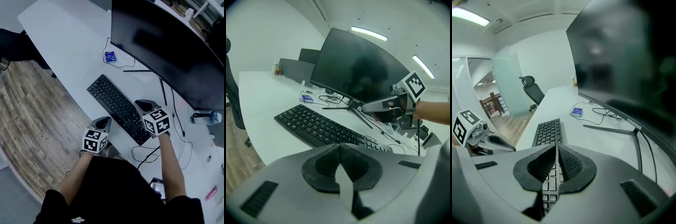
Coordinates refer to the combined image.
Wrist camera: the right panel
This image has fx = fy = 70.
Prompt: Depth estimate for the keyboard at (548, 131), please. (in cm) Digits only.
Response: 27.9

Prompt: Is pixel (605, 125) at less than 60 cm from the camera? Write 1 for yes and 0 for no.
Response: 1

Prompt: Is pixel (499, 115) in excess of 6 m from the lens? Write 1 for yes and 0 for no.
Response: 0

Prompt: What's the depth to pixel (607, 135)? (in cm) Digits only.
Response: 23.9

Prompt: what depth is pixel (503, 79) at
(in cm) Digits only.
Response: 150.6

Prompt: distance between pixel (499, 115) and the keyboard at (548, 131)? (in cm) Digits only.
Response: 418.0

